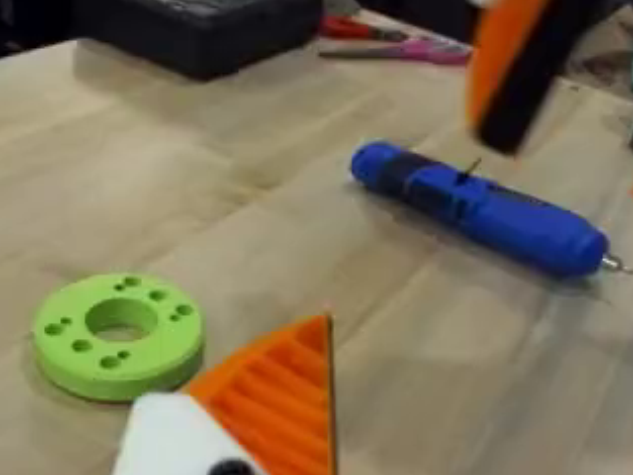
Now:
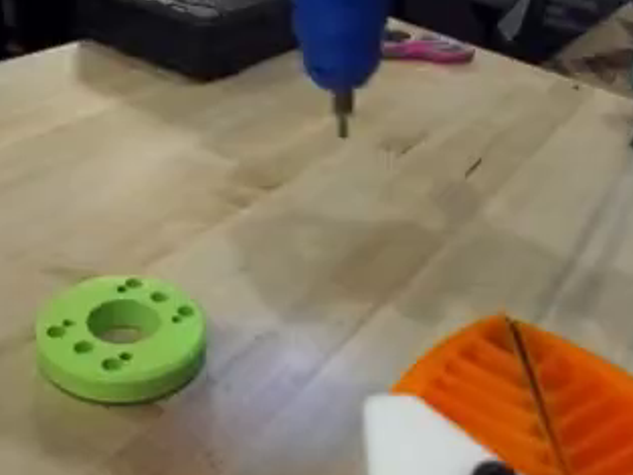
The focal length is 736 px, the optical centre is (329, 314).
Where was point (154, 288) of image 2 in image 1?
[152, 286]
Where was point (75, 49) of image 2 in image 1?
[74, 47]
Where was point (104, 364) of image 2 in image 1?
[102, 363]
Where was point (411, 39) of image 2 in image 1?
[410, 39]
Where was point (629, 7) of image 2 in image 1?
[627, 9]
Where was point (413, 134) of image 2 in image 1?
[412, 134]
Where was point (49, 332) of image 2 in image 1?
[47, 330]
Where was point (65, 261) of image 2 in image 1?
[63, 259]
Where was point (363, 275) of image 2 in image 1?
[361, 275]
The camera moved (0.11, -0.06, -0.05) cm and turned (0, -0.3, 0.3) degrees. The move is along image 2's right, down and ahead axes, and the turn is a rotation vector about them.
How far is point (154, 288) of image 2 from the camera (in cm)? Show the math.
Same point in image 1: (152, 286)
Lens distortion: small
Corrected for the turn = (152, 286) rotated by (0, 0.3, -0.3) degrees = (156, 287)
Parallax in x = 156 - 154 = 2 px, too small to triangulate
Depth by eye: about 42.2 cm
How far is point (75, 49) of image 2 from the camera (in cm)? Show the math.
Same point in image 1: (74, 47)
Lens distortion: small
Corrected for the turn = (74, 47) rotated by (0, 0.3, -0.3) degrees = (77, 49)
Parallax in x = 77 - 75 = 2 px, too small to triangulate
Depth by eye: about 73.6 cm
